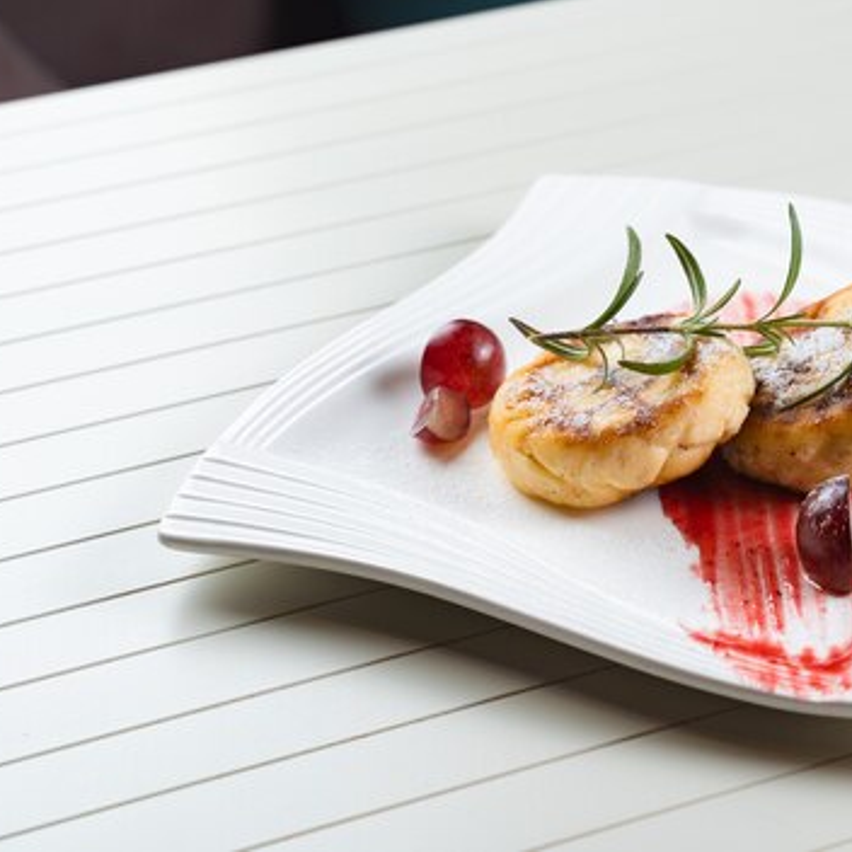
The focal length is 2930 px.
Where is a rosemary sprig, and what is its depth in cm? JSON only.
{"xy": [773, 323], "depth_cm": 79.2}
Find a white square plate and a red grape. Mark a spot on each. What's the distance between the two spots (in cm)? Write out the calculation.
White square plate: pixel (635, 555), depth ≈ 75.5 cm
Red grape: pixel (829, 536), depth ≈ 73.2 cm
Offset across the image ≈ 5.0 cm
Depth offset = 75.5 - 73.2 = 2.3 cm
Total distance = √(offset across the image² + depth offset²) = √(5.0² + 2.3²) = 5.5 cm
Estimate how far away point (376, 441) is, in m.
0.81
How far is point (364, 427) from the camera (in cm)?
82.3
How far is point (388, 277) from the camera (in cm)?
95.5
